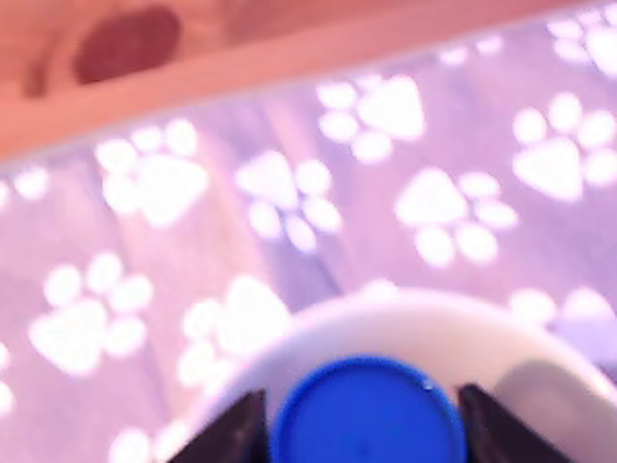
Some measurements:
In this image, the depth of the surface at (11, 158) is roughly 0.28 metres.
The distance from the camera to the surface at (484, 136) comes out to 0.27 metres.
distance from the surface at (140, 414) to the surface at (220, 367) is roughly 0.02 metres
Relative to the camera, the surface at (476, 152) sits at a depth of 0.27 metres.
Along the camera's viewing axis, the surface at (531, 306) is 0.24 metres out.
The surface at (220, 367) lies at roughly 0.24 metres from the camera.
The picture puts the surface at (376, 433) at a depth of 0.12 metres.
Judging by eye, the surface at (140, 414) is 0.23 metres from the camera.
